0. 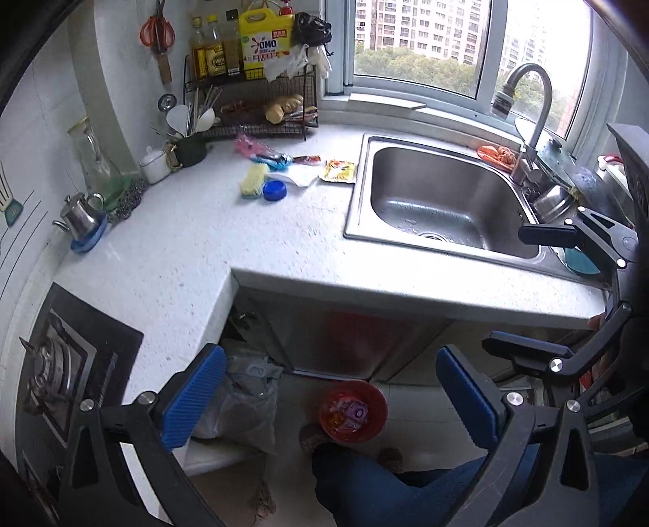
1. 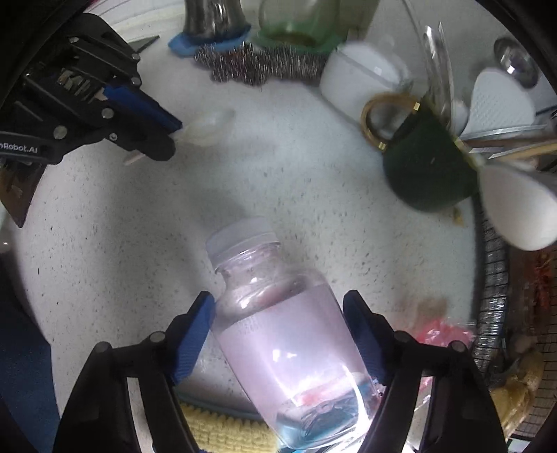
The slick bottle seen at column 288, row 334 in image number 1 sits 0.078m from the camera.
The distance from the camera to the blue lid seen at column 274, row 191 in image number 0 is 0.412m.
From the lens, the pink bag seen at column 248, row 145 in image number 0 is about 0.501m away.
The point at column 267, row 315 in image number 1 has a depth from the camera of 0.081m.
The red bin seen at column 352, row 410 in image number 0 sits 0.832m from the camera.
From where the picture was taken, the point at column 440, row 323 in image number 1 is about 0.123m away.
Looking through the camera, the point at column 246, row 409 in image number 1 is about 0.101m away.
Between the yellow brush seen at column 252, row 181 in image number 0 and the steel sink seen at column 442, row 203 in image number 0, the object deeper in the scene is the steel sink.
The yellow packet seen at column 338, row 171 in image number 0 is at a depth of 0.467m.
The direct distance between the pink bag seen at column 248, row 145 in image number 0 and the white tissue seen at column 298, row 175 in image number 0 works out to 0.167m.
